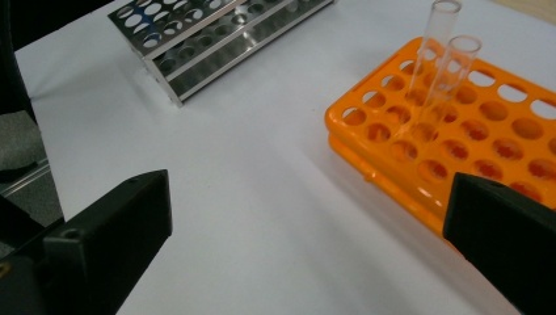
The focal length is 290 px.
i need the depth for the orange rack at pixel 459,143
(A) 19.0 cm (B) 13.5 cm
(A) 19.0 cm
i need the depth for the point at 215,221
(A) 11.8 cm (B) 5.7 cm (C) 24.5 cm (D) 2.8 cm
(C) 24.5 cm
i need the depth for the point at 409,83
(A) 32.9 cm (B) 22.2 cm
(B) 22.2 cm
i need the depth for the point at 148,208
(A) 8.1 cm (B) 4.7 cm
(A) 8.1 cm
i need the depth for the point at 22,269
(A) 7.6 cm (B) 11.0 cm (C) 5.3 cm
(C) 5.3 cm
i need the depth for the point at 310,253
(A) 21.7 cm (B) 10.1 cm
(A) 21.7 cm
